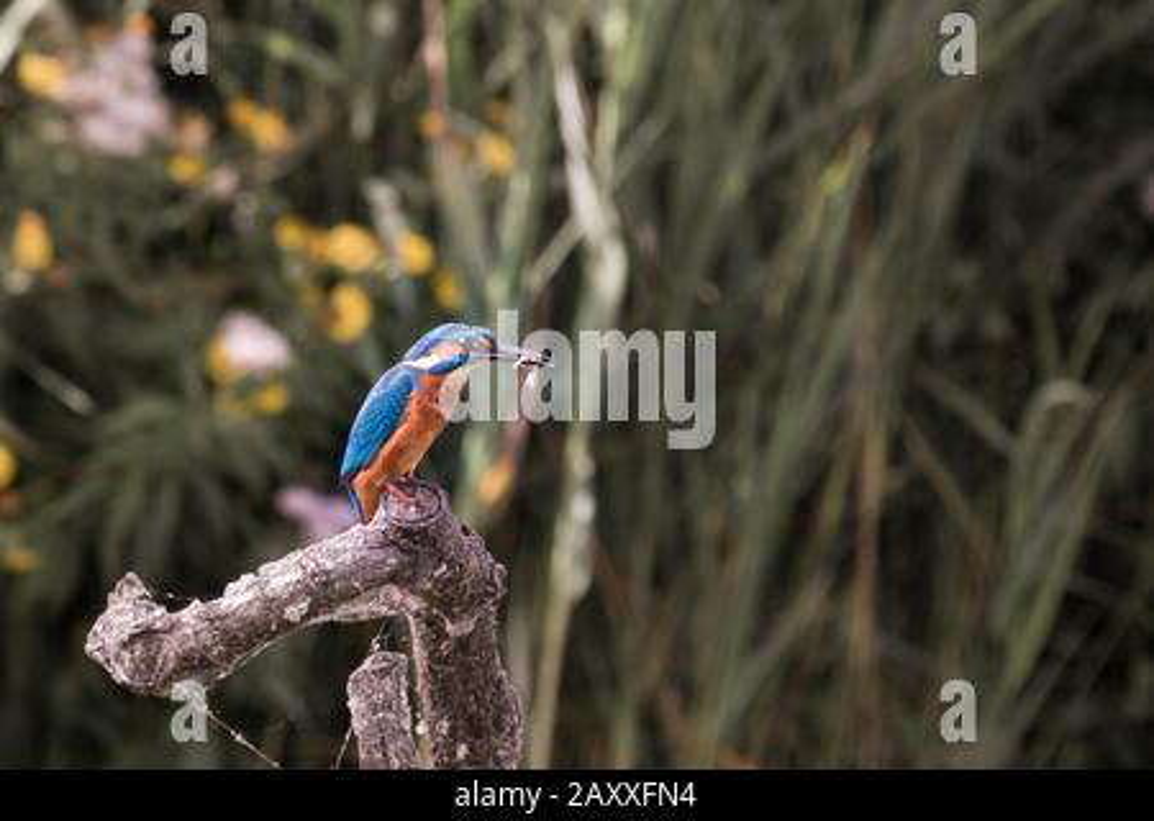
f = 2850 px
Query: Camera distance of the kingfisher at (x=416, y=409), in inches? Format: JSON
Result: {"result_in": 61.9}
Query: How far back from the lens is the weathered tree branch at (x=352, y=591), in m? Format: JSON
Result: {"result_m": 1.473}
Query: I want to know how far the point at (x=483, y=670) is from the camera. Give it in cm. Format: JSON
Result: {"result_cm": 160.7}
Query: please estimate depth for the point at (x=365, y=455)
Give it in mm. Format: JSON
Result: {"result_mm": 1588}
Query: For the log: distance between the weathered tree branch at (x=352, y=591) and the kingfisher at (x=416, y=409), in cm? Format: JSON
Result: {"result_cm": 14.0}
